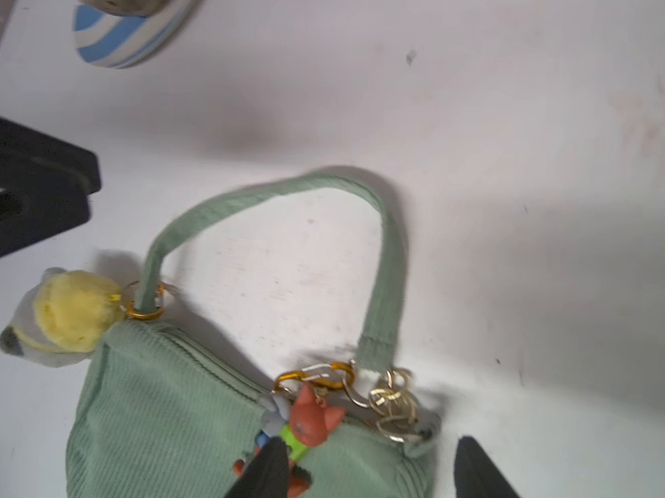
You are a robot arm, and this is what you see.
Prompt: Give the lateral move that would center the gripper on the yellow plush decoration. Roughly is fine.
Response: Left: 219 mm.

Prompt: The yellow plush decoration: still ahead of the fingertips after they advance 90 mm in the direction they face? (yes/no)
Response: Yes.

